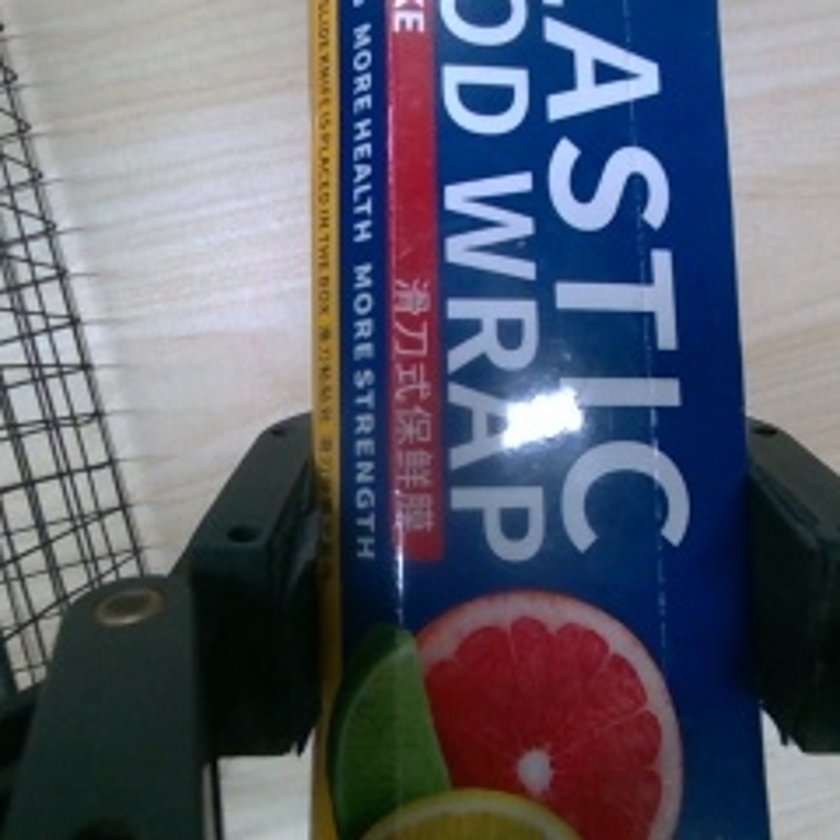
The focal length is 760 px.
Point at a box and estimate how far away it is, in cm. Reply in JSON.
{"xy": [544, 708], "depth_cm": 7.7}
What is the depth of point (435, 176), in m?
0.086
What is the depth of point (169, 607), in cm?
6.8
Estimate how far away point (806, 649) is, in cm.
7.3
